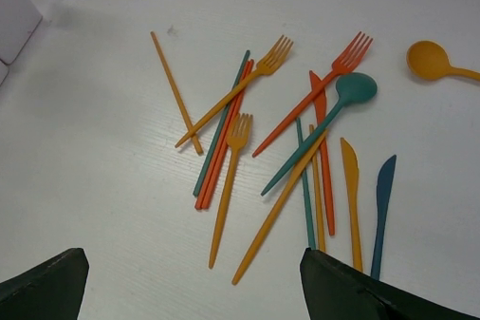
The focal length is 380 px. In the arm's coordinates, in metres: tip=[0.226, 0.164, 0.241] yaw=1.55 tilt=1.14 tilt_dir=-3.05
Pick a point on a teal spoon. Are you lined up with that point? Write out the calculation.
Teal spoon: pixel (351, 87)
Spot straight below the gripper: (251, 288)
Offset right in the image ≈ 0.116 m
Offset up in the image ≈ 0.203 m
Image right, in the arm's axes = (cos(yaw), sin(yaw)) = (cos(1.55), sin(1.55)) = (0.021, 1.000)
Image up, in the arm's axes = (-sin(yaw), cos(yaw)) = (-1.000, 0.021)
Move = offset right × image right + offset up × image up = 0.116 × (0.021, 1.000) + 0.203 × (-1.000, 0.021) = (-0.201, 0.120) m
Target = tip + move = (0.226, 0.164) + (-0.201, 0.120) = (0.025, 0.284) m
Distance to move = √((-0.201)² + 0.120²) = 0.234 m
Lined up (within 0.02 m)? 0.234 ≥ 0.02, so no
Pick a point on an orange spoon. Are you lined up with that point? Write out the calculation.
Orange spoon: pixel (432, 61)
Spot straight below the gripper: (251, 288)
Offset right in the image ≈ 0.197 m
Offset up in the image ≈ 0.224 m
Image right, in the arm's axes = (cos(yaw), sin(yaw)) = (cos(1.55), sin(1.55)) = (0.021, 1.000)
Image up, in the arm's axes = (-sin(yaw), cos(yaw)) = (-1.000, 0.021)
Move = offset right × image right + offset up × image up = 0.197 × (0.021, 1.000) + 0.224 × (-1.000, 0.021) = (-0.220, 0.202) m
Target = tip + move = (0.226, 0.164) + (-0.220, 0.202) = (0.006, 0.366) m
Distance to move = √((-0.220)² + 0.202²) = 0.299 m
Lined up (within 0.02 m)? 0.299 ≥ 0.02, so no
